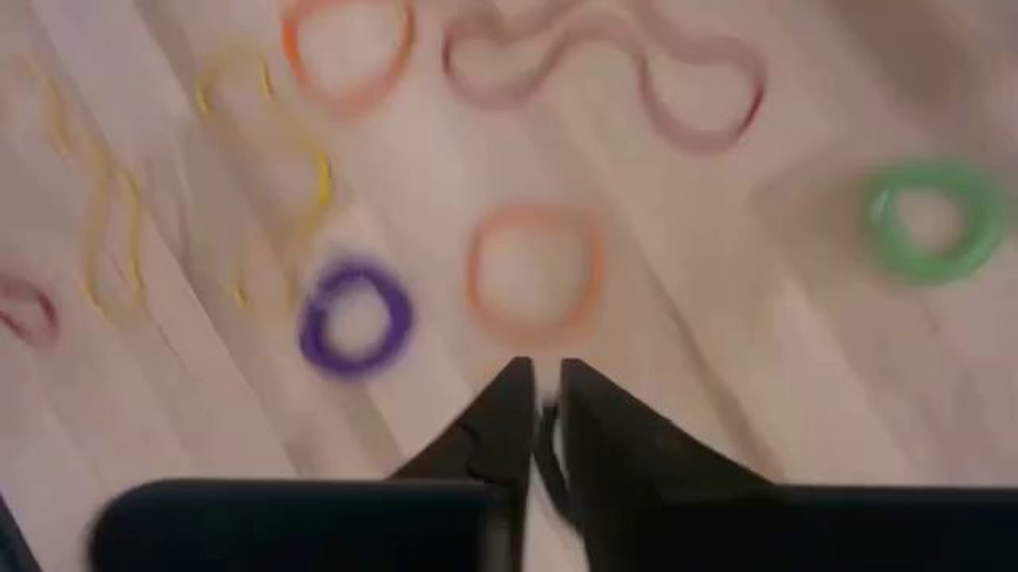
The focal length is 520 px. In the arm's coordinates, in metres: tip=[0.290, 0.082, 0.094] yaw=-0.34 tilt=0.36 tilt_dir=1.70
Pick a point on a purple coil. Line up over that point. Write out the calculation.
Purple coil: at (353, 315)
Spot straight below the gripper: (573, 322)
Offset right in the image ≈ -0.097 m
Offset up in the image ≈ 0.002 m
Image right, in the arm's axes = (cos(yaw), sin(yaw)) = (cos(-0.34), sin(-0.34)) = (0.943, -0.333)
Image up, in the arm's axes = (-sin(yaw), cos(yaw)) = (0.333, 0.943)
Move = offset right * image right + offset up * image up = -0.097 * (0.943, -0.333) + 0.002 * (0.333, 0.943) = (-0.091, 0.034) m
Goal = tip + move = (0.290, 0.082) + (-0.091, 0.034) = (0.199, 0.116) m
Length of the move = sqrt((-0.091)^2 + 0.034^2) = 0.097 m
Already lined up (within 0.02 m)? 0.097 >= 0.02, so no
